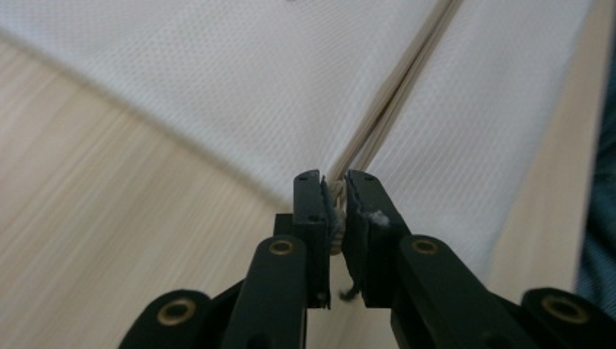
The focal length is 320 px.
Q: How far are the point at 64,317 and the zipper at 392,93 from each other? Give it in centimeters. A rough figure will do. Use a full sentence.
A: The straight-line distance between the point at 64,317 and the zipper at 392,93 is 19 centimeters.
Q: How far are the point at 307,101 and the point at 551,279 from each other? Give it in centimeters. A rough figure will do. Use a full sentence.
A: The straight-line distance between the point at 307,101 and the point at 551,279 is 15 centimeters.
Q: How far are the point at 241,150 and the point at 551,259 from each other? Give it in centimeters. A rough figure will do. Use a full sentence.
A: The straight-line distance between the point at 241,150 and the point at 551,259 is 16 centimeters.
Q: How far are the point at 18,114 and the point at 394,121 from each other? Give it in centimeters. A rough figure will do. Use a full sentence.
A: The straight-line distance between the point at 18,114 and the point at 394,121 is 20 centimeters.
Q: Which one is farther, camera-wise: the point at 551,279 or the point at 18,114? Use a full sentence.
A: Of the point at 551,279 and the point at 18,114, the more remote from the camera is the point at 18,114.
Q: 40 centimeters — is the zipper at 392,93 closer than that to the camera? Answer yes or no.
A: Yes.
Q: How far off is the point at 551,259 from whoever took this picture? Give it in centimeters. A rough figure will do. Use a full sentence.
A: The point at 551,259 has a depth from the camera of 15 centimeters.
